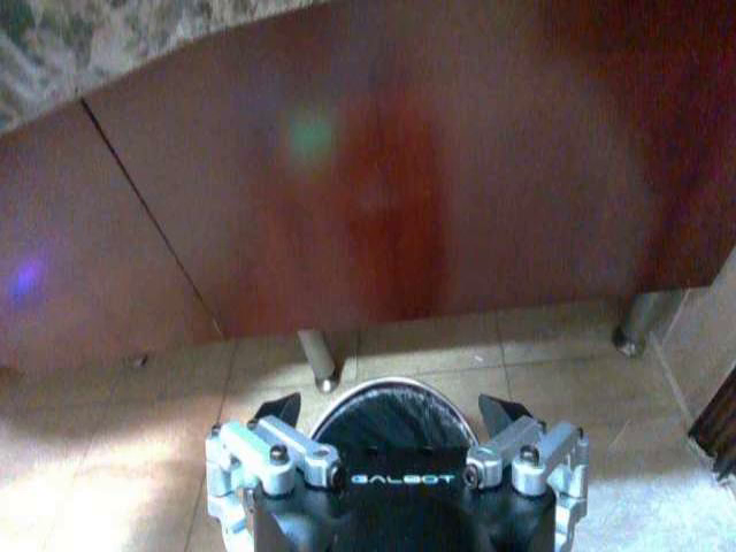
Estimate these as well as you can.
Which one is deeper in the image, the point at <687, 238> or the point at <527, 48>?
[A] the point at <687, 238> [B] the point at <527, 48>
A
How far is the trash bin at <391, 424> from where the picture was taken?
[A] 83.9 centimeters [B] 53.2 centimeters [C] 33.8 centimeters
B
Give me the depth of the point at <703, 396>.
[A] 414.6 centimeters [B] 62.1 centimeters [C] 220.1 centimeters [D] 116.9 centimeters
B
From where the camera sits, does the point at <370, 312> lie nearer than the point at <165, 113>?
[A] No [B] Yes
A
Compute the depth of the point at <242, 82> in camera coordinates.
[A] 23.9 centimeters [B] 66.6 centimeters [C] 111.2 centimeters [D] 39.9 centimeters
D
How far into the scene is the point at <61, 524>, counting from the camera?
[A] 39.7 centimeters [B] 76.5 centimeters
B
I need the actual distance from the point at <61, 524> to the trash bin at <391, 424>, not the on-screen one.
[A] 147.8 centimeters [B] 209.7 centimeters [C] 104.2 centimeters [D] 73.5 centimeters
D
need distance the point at <165, 113> to the point at <242, 82>
[A] 9.9 centimeters [B] 43.3 centimeters [C] 20.7 centimeters
A
